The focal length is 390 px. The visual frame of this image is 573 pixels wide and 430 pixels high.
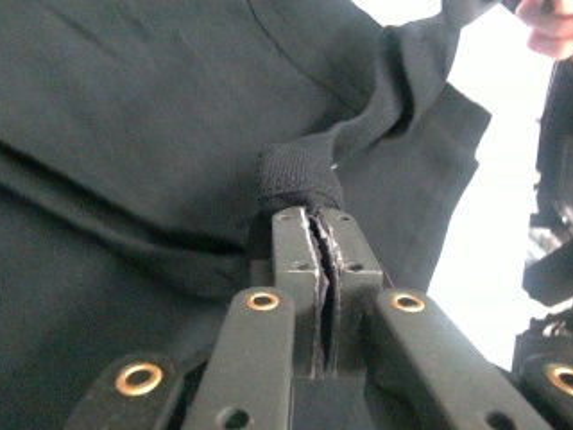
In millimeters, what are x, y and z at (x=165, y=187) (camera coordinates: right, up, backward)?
(-52, 12, -165)

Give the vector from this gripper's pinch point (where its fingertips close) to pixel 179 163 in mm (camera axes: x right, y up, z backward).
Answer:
(-54, 30, -60)

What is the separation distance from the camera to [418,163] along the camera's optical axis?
0.248m

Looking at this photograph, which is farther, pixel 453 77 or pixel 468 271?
pixel 453 77

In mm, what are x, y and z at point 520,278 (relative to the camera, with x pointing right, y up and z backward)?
(149, -41, -251)

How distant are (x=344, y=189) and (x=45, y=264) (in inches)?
5.68

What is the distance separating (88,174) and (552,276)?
1.756 ft

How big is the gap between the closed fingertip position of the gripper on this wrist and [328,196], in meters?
0.022

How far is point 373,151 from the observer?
0.236 m

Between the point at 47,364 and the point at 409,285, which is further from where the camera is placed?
the point at 409,285

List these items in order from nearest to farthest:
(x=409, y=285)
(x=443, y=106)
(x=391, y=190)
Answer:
(x=409, y=285) < (x=391, y=190) < (x=443, y=106)

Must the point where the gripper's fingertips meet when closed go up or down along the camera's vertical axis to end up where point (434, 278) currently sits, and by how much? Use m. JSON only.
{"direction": "down", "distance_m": 0.027}

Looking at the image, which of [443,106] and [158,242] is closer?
[158,242]

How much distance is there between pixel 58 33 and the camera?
0.177m

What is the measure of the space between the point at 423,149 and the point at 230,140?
0.135 meters

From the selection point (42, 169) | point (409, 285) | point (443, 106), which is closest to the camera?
point (42, 169)

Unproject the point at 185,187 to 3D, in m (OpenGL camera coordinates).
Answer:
(-0.044, 0.012, -0.169)

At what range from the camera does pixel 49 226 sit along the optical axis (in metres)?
0.138

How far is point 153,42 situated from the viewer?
0.655 feet

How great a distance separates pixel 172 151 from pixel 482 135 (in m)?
0.245

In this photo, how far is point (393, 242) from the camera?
20.8cm

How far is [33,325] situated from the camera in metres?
0.124

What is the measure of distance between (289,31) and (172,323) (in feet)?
0.652

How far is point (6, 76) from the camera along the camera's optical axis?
0.159 meters

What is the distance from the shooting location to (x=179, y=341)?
0.464 ft

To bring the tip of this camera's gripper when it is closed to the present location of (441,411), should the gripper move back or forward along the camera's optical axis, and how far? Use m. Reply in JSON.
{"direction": "back", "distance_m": 0.067}

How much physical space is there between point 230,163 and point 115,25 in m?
0.094
